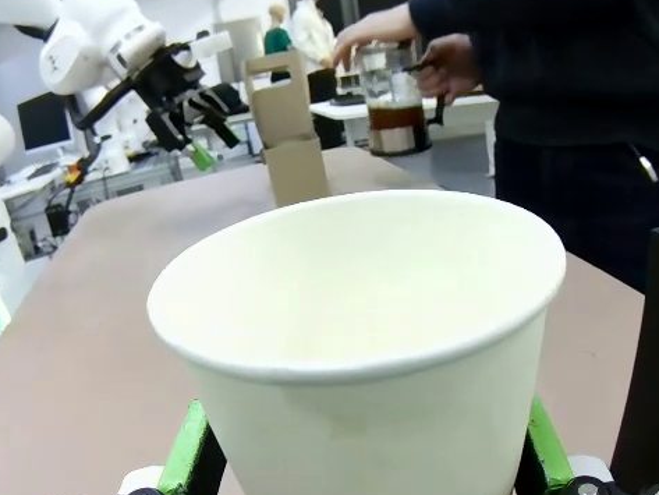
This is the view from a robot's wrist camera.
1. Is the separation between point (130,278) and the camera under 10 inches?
No.
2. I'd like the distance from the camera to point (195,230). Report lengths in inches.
It's 28.4 inches away.
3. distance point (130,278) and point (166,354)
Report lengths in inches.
My estimate is 8.4 inches.
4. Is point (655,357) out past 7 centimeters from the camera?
Yes.
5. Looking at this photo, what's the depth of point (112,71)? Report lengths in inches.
Looks like 27.0 inches.
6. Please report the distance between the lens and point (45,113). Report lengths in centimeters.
Close to 280.1 centimeters.
